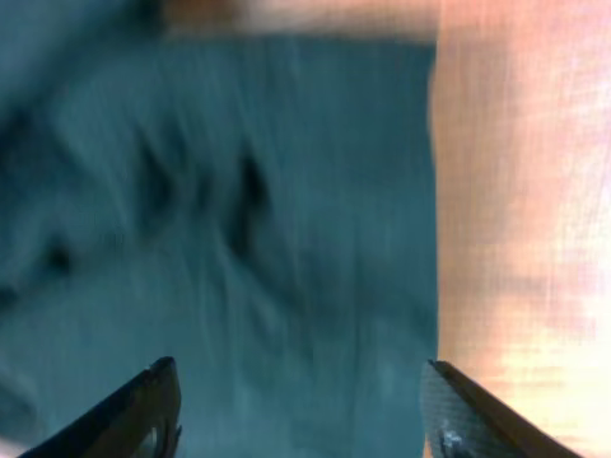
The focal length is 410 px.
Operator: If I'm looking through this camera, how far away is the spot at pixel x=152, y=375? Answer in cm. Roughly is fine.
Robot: It's about 8 centimetres away.
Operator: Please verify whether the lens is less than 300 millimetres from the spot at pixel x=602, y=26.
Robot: yep
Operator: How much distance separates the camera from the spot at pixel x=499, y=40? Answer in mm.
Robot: Close to 121 millimetres.
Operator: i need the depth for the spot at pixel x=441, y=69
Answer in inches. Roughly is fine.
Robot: Somewhere near 5 inches.
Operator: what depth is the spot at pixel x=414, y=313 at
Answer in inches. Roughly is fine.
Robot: The spot at pixel x=414, y=313 sits about 6 inches away.
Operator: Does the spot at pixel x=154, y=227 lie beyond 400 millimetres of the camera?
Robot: nope
